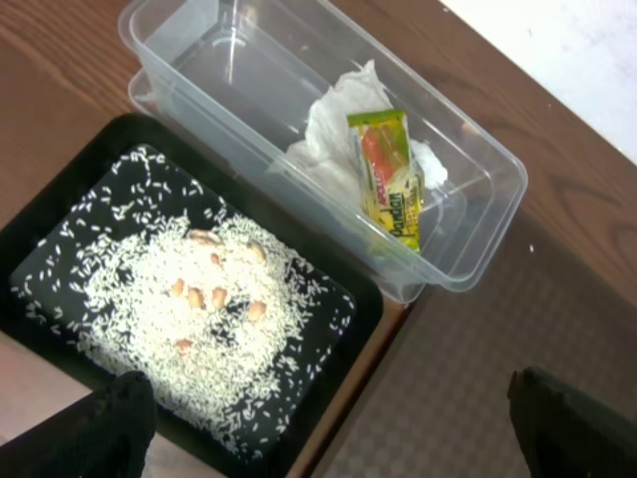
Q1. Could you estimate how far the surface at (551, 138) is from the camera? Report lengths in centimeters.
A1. 51 centimeters

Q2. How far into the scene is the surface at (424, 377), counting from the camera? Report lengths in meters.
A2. 0.41 meters

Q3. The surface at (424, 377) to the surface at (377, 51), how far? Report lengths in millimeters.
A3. 300 millimeters

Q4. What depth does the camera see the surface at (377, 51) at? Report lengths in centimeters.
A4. 37 centimeters

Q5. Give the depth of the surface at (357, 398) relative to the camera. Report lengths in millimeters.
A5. 388 millimeters

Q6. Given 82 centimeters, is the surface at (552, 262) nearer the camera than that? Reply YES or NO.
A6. YES

